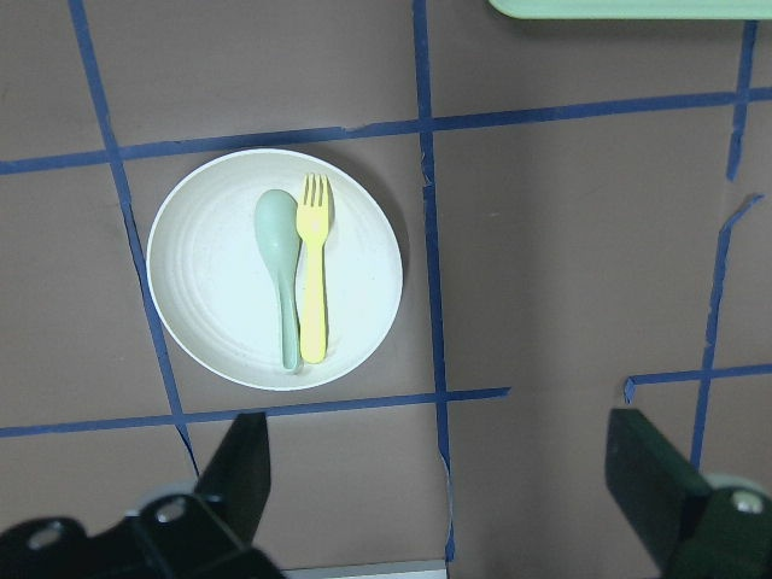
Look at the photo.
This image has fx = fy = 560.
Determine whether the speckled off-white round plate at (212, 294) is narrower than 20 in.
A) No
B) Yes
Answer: B
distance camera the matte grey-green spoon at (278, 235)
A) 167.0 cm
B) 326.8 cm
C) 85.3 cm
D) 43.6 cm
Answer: D
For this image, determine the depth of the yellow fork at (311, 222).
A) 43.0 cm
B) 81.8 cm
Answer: A
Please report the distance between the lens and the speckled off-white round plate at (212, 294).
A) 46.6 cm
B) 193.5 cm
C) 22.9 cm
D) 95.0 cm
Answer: A
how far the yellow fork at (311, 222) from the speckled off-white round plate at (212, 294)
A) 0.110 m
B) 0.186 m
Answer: A
